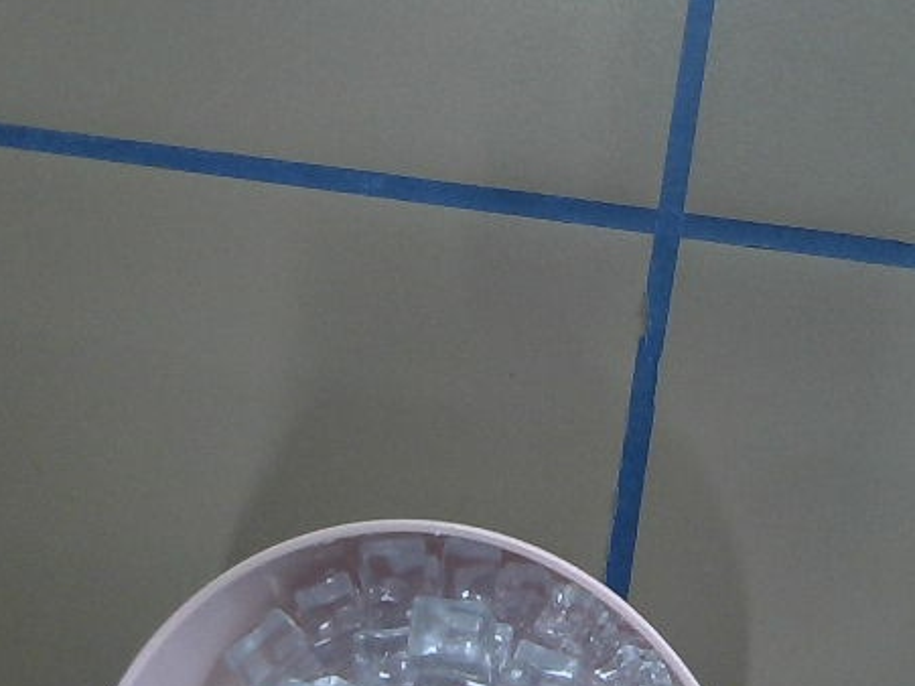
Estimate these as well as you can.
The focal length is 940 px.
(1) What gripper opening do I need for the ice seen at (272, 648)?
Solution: Maybe 2.5 cm.
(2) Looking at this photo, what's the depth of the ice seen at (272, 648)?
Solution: Maybe 32.3 cm.
